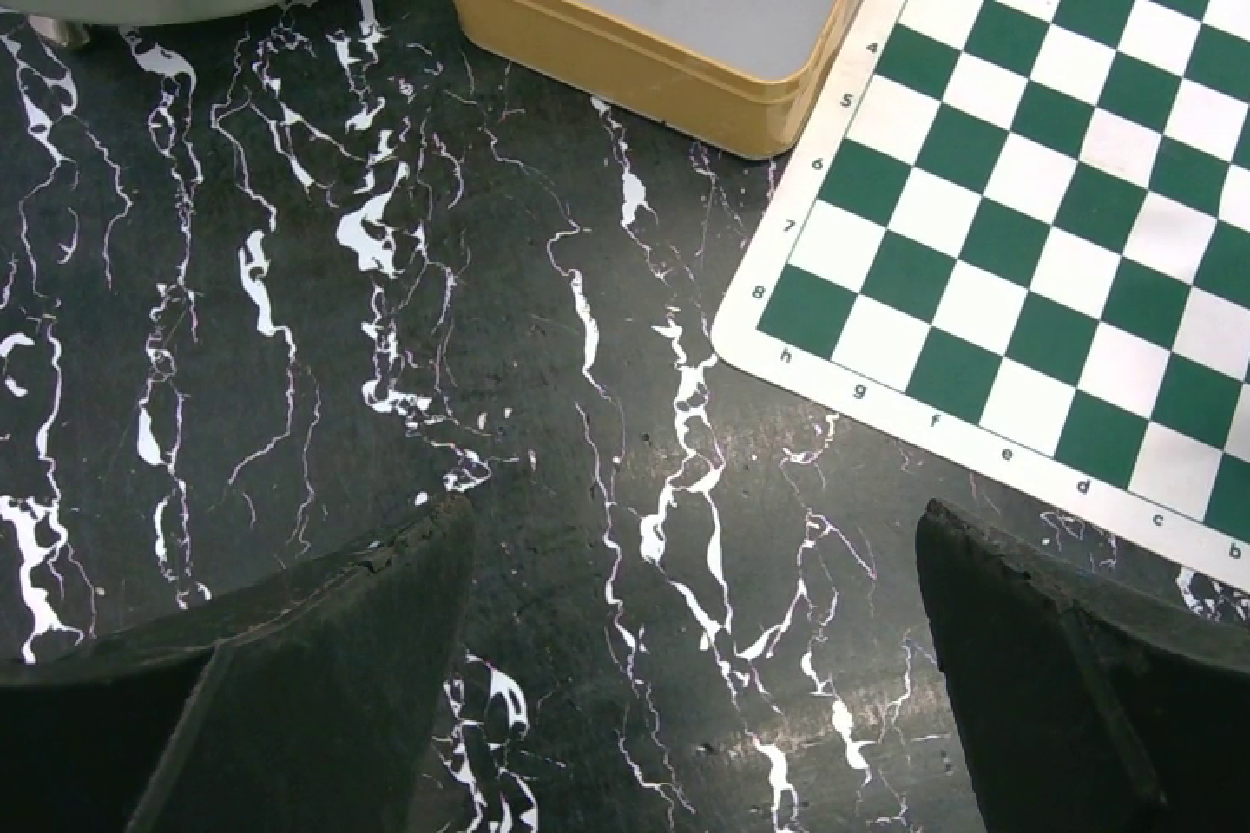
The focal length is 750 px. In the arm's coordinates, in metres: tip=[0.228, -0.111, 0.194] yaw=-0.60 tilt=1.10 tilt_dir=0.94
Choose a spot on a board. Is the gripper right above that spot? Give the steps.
Board: pixel (1094, 268)
Going straight down, the gripper lands at: (674, 557)
Error right in the picture ≈ 0.202 m
Error up in the picture ≈ 0.139 m
Picture right, in the arm's axes = (cos(yaw), sin(yaw)) = (cos(-0.60), sin(-0.60)) = (0.825, -0.565)
Picture up, in the arm's axes = (-sin(yaw), cos(yaw)) = (0.565, 0.825)
Move = error right · picture right + error up · picture up = 0.202 · (0.825, -0.565) + 0.139 · (0.565, 0.825) = (0.245, 0.001) m
Target = tip + move = (0.228, -0.111) + (0.245, 0.001) = (0.473, -0.110) m
Length of the move = √(0.245² + 0.001²) = 0.245 m
Lined up (within 0.02 m)? 0.245 ≥ 0.02, so no
